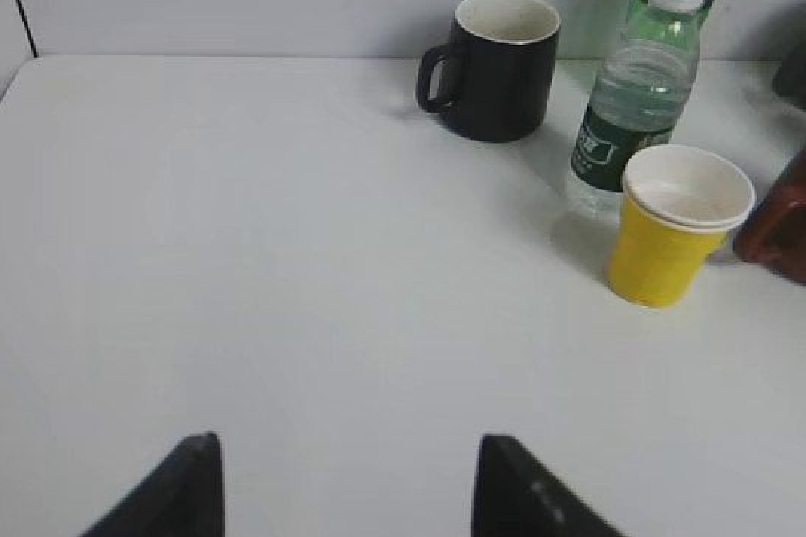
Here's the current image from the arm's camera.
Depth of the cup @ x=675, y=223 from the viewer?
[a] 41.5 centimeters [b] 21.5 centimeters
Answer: [a]
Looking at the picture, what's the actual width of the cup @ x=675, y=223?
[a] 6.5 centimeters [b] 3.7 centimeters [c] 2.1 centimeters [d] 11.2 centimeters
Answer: [a]
